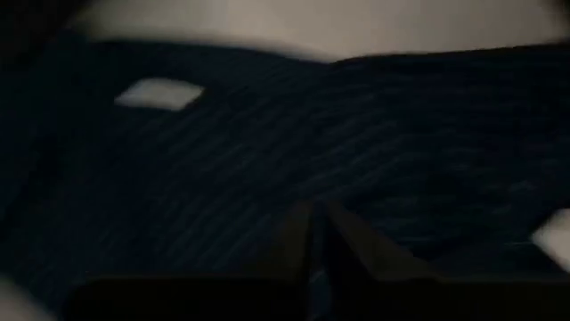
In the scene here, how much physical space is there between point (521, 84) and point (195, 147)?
0.951 feet

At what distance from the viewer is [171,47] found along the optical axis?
1.017 ft

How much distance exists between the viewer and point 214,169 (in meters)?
0.286

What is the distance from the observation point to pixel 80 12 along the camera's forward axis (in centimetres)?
33.9

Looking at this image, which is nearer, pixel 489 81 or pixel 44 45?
pixel 489 81

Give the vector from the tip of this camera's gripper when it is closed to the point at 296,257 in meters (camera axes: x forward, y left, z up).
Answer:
(-0.043, 0.008, -0.003)

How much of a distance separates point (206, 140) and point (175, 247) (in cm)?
11.1

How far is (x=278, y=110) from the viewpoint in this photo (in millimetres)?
280

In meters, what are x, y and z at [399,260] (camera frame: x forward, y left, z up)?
(0.062, -0.025, -0.021)

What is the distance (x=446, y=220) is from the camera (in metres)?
0.235

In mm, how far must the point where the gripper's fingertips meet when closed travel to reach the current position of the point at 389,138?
166

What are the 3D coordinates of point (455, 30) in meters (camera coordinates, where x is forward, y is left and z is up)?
(0.245, -0.145, 0.112)

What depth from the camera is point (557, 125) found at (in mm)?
217

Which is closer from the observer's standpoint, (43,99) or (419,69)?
(419,69)

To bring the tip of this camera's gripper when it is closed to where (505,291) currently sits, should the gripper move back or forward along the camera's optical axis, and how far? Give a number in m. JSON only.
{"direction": "back", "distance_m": 0.075}

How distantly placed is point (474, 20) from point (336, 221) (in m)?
0.253

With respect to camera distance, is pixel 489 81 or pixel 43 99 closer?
pixel 489 81

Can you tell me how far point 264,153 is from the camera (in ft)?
0.914

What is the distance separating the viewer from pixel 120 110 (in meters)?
0.319

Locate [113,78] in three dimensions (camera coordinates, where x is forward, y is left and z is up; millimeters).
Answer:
(325, 196, 94)

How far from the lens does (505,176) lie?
0.226 meters

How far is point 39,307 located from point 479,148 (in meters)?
0.475

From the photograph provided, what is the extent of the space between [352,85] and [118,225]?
0.277 m

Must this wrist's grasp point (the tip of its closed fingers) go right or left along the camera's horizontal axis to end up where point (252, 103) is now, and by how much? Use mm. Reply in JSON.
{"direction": "left", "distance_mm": 44}

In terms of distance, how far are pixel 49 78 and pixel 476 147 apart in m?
0.461
